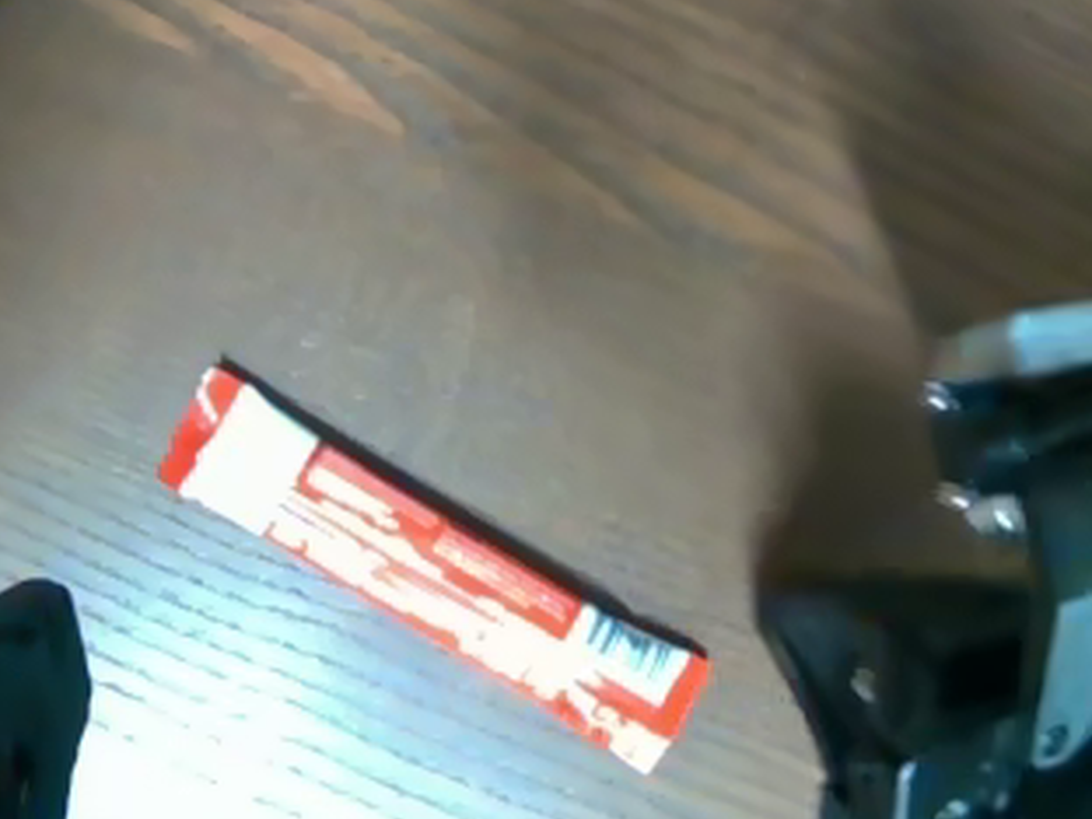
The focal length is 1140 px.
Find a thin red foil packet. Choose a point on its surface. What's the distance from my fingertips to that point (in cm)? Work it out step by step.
Where the fingertips would meet: at (578, 650), depth ≈ 9.5 cm
Thin red foil packet: at (617, 680), depth ≈ 31.5 cm
Forward = object depth - fingertip depth = 31.5 - 9.5 = 22.0 cm
Right of the fingertips ≈ 0.9 cm
Down from the fingertips ≈ 8.6 cm
Total distance = √(forward² + right² + down²) = √(22.0² + 0.9² + 8.6²) = 23.6 cm
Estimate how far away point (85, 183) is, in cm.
31.6
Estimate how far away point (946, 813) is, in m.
0.204
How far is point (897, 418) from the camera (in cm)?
33.4
